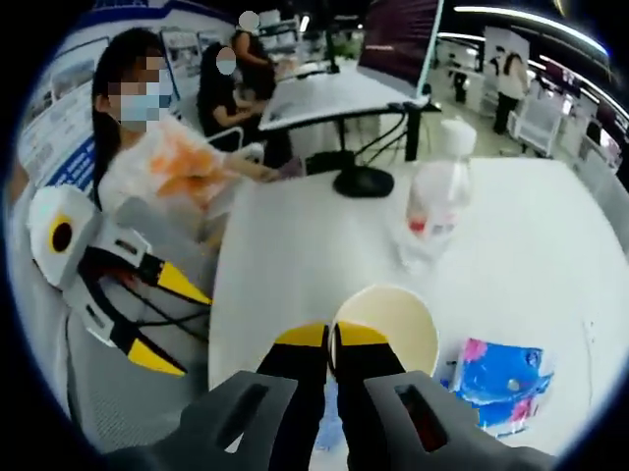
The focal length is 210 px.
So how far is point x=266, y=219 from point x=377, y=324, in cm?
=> 26 centimetres.
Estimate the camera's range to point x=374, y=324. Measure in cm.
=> 11 centimetres.
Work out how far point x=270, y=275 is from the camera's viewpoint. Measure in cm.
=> 26 centimetres.
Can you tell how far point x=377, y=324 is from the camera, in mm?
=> 110 millimetres.
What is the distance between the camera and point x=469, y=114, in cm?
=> 247 centimetres.
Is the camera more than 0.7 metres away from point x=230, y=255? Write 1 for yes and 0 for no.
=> 0
